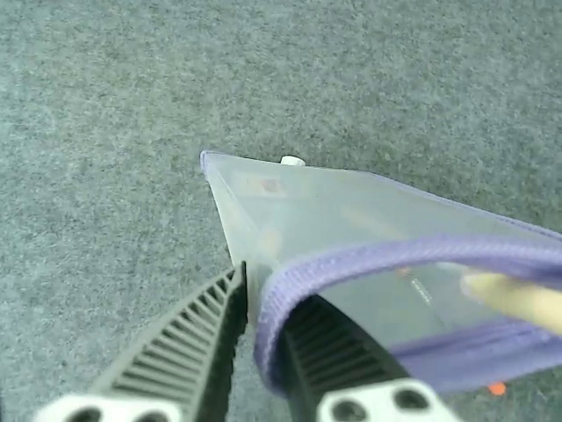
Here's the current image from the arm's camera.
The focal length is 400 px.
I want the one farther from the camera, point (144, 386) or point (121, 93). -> Point (121, 93).
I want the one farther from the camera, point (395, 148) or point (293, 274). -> Point (395, 148).
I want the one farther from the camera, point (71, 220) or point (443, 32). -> Point (443, 32).
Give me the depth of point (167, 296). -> Looks like 29.6 centimeters.
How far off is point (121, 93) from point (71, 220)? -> Somewhere around 10.8 centimeters.
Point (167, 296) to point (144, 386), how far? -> ~22.3 centimeters
